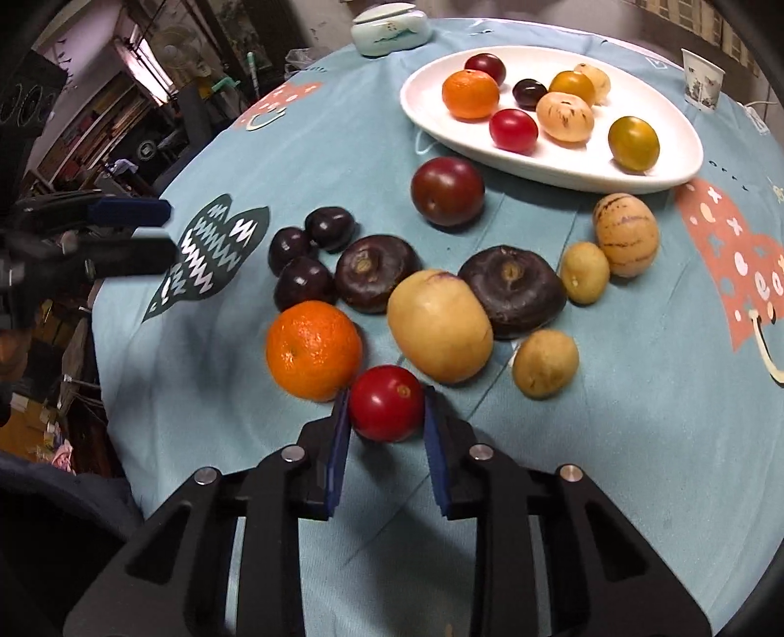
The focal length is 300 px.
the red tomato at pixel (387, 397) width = 2.8 cm
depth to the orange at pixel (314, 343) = 11.7 cm
